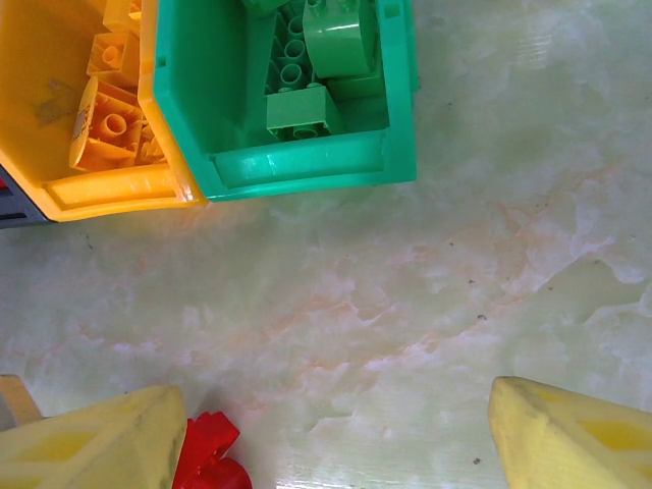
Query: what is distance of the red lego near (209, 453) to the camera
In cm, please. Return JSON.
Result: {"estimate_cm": 21.2}
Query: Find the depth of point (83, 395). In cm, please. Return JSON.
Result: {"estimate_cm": 27.5}
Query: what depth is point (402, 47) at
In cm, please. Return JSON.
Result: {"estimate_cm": 16.1}
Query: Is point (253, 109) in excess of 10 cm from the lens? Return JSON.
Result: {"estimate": true}
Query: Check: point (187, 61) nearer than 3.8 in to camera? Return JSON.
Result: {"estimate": false}
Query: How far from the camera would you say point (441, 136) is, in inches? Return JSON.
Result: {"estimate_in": 9.0}
